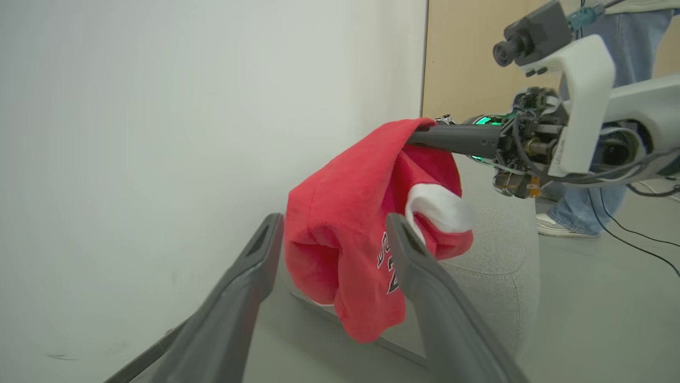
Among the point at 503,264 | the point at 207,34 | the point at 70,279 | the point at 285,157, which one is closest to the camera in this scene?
the point at 503,264

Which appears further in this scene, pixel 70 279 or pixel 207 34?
pixel 207 34

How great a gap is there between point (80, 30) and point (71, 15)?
26 mm

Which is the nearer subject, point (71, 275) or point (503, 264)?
point (503, 264)

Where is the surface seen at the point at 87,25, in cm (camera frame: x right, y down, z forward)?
(-48.0, -34.0, 44.6)

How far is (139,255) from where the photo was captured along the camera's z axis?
59.1 centimetres

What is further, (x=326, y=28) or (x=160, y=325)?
(x=326, y=28)

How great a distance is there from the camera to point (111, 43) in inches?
18.95

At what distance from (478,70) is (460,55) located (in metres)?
0.168

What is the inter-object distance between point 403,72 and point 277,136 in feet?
3.653

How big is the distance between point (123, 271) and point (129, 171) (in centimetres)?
22.9

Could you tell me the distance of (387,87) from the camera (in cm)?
144.5

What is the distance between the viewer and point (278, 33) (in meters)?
0.794

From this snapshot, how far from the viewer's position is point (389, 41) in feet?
4.538

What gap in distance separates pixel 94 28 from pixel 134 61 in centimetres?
8.1

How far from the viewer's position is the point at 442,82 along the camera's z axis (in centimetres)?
190.4

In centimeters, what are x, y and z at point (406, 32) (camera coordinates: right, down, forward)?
(40.2, -104.6, 152.9)

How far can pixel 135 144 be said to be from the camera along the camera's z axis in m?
0.550

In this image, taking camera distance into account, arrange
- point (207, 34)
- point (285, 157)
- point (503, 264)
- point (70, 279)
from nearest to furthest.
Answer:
point (503, 264)
point (70, 279)
point (207, 34)
point (285, 157)

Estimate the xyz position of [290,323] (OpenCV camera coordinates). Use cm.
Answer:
(-15.1, 36.6, 77.8)

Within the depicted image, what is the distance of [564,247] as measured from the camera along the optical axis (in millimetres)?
930

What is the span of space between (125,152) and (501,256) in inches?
30.60

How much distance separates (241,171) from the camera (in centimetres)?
78.0
